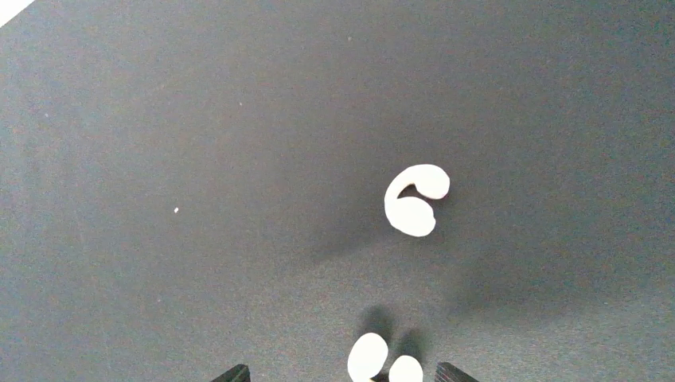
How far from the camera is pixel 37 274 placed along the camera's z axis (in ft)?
0.696

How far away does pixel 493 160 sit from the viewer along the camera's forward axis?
137 mm

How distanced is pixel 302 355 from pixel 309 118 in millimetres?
108

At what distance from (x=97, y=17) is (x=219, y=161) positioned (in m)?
0.160

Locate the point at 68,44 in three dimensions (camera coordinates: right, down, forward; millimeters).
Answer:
(-190, -105, 243)

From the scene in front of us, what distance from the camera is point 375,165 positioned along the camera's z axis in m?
0.153

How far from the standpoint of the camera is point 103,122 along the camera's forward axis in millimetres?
217

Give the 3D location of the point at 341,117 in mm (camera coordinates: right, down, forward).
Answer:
(4, -35, 162)

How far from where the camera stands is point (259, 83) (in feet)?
0.595

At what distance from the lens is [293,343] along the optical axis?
15.1 centimetres

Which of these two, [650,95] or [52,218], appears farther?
[52,218]

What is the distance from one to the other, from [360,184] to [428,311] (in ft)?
0.194

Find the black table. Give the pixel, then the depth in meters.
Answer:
(159,119), 0.201 meters

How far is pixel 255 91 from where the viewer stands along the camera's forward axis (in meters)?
0.181

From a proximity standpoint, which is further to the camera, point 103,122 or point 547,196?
point 103,122

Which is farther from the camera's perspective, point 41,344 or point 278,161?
point 41,344

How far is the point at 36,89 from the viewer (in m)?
0.247

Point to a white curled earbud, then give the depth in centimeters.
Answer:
(415,203), 13.5 centimeters

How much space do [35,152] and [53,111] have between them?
3.1cm
